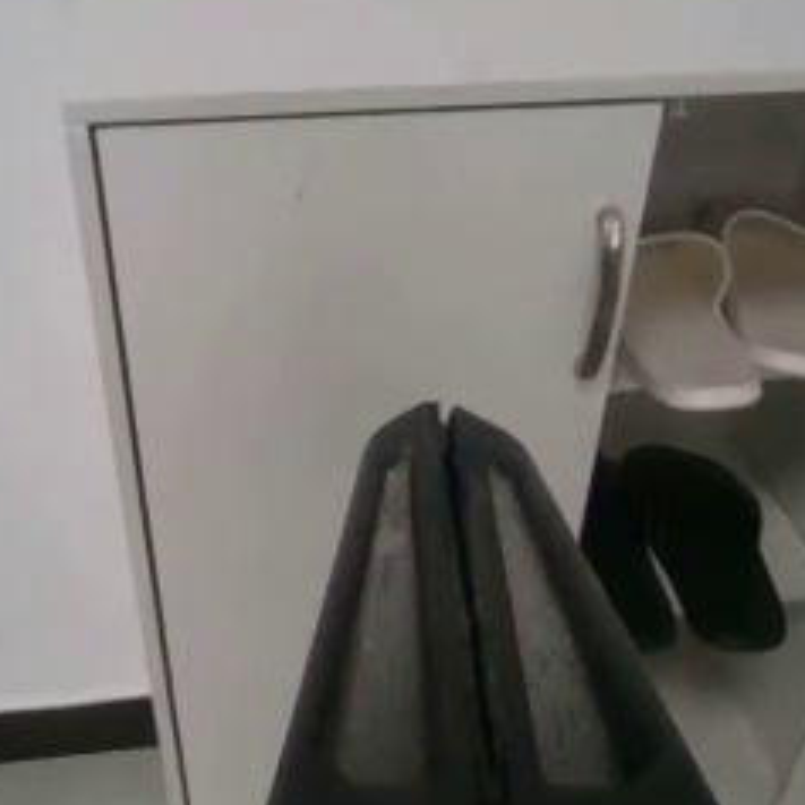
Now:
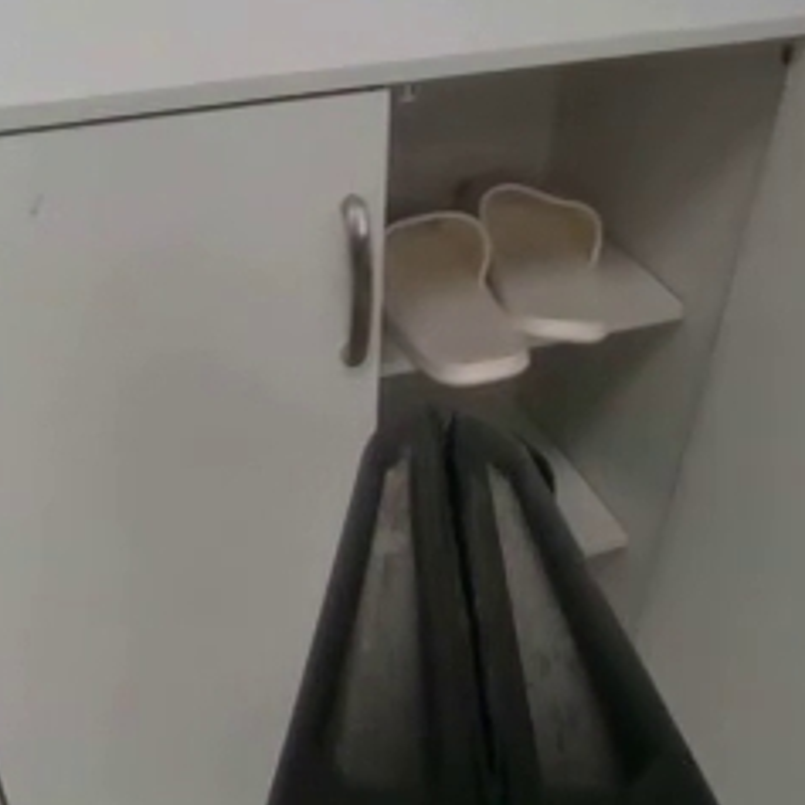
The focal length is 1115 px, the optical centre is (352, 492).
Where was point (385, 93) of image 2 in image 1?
[658, 106]
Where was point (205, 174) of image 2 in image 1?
[468, 173]
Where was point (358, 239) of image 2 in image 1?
[609, 251]
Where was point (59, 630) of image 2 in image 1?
[260, 602]
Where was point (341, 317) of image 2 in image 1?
[581, 327]
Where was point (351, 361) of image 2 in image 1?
[584, 373]
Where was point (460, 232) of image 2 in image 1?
[698, 255]
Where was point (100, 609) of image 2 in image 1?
[301, 588]
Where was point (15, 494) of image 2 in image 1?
[240, 465]
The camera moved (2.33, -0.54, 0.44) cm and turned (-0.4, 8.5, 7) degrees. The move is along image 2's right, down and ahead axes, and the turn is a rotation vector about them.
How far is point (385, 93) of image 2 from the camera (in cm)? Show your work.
Match in image 1: (658, 106)
Lens distortion: small
Without the rotation = (658, 106) rotated by (0.4, -8.5, -7) degrees = (439, 84)
Disparity in x = 439 - 385 = 54 px
Pixels from centre = 439 - 352 = 87 px
Depth = (focal length * move right - pixels from centre * move ahead) / disparity = (1115 * 2.33 - 87 * 0.44) / 54 = (2597.95 - 38.28) / 54 = 2559.67 / 54 = 47.4 cm
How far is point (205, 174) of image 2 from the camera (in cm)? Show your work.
Match in image 1: (468, 173)
Lens distortion: small
Without the rotation = (468, 173) rotated by (0.4, -8.5, -7) degrees = (262, 163)
Disparity in x = 262 - 205 = 57 px
Pixels from centre = 262 - 352 = -90 px
Depth = (focal length * move right - pixels from centre * move ahead) / disparity = (1115 * 2.33 - (-90) * 0.44) / 57 = (2597.95 - (-39.6)) / 57 = 2637.55 / 57 = 46.3 cm
